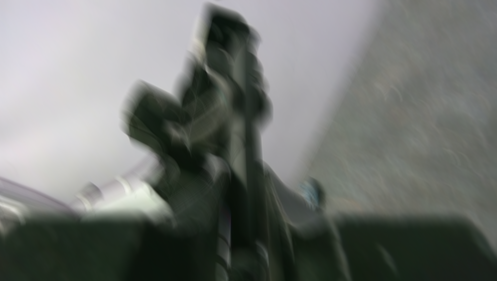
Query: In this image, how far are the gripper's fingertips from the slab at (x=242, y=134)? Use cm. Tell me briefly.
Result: The slab at (x=242, y=134) sits 2.4 cm from the gripper's fingertips.
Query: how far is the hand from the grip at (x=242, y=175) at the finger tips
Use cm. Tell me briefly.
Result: From the end effector fingertips to the grip at (x=242, y=175) it is 2.6 cm.
